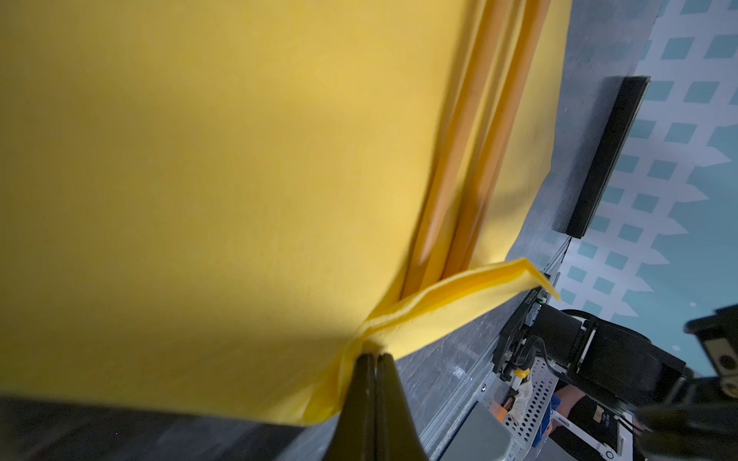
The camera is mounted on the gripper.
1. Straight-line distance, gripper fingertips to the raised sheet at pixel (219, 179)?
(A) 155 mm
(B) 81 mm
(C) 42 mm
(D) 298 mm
(B)
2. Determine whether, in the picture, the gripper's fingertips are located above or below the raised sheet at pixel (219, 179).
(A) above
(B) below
(B)
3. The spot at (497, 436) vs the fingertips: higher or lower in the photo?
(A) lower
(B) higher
(A)
